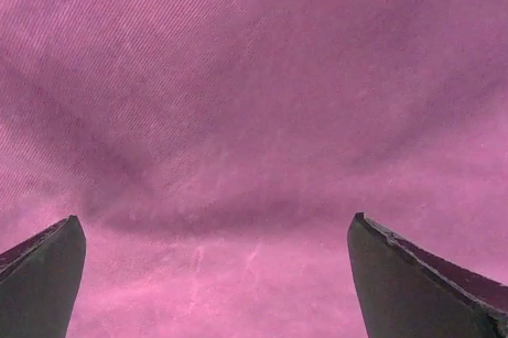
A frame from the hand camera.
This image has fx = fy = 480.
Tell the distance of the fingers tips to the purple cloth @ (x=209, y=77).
around 4.6 cm
